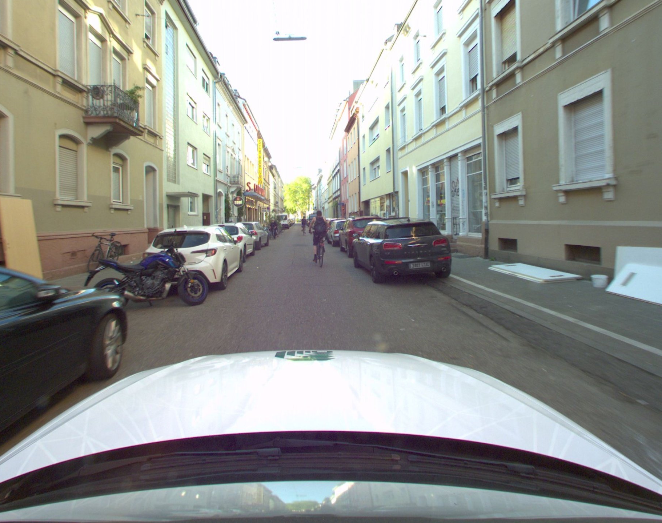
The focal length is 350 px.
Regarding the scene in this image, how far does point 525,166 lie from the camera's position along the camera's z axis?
9.25 metres

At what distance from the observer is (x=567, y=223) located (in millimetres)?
7923

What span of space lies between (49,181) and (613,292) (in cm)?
1188

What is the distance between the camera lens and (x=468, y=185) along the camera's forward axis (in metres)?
12.9

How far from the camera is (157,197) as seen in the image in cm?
1441

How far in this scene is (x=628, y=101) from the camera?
250 inches

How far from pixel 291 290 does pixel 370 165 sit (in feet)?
71.4

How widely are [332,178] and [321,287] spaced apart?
5329cm

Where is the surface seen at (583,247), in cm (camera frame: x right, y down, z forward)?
(513, -33, 780)

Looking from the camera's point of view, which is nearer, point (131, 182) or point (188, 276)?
point (188, 276)

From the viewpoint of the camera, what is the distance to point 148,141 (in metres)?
13.5

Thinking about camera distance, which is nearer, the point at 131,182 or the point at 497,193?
the point at 497,193

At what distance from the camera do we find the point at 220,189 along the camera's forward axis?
2647cm

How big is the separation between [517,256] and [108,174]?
12.3 metres

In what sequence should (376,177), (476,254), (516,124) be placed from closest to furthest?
(516,124), (476,254), (376,177)

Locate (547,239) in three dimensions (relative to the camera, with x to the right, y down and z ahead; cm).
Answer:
(489, -54, 859)

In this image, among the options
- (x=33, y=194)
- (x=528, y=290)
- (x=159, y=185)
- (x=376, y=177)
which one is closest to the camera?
(x=528, y=290)

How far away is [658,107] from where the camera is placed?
5.87 meters

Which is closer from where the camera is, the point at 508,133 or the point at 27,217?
the point at 27,217

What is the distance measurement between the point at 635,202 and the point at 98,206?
42.2 ft

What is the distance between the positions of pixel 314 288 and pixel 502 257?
230 inches

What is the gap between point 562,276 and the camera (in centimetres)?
758

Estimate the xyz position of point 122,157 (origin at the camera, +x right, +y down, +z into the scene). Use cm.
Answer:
(-739, -358, 1143)
